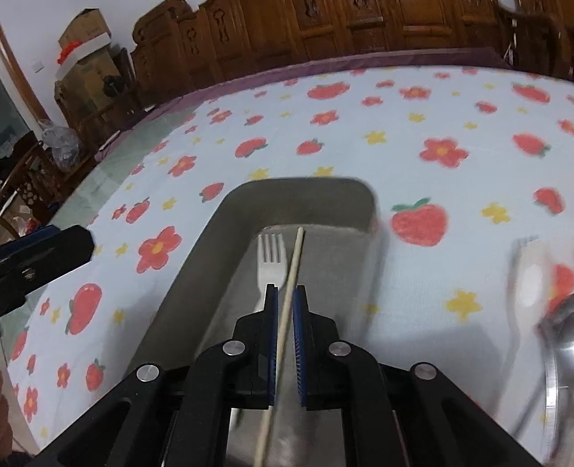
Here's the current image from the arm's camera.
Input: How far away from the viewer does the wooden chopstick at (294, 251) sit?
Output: roughly 225 millimeters
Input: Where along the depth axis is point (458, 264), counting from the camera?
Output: roughly 173 millimeters
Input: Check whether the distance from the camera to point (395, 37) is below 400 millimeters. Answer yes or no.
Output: no
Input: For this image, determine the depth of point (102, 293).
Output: roughly 282 millimeters
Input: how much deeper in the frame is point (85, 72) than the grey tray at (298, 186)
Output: roughly 1001 millimeters
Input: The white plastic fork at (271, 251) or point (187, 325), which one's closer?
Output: point (187, 325)
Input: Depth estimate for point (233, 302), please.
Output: roughly 216 millimeters
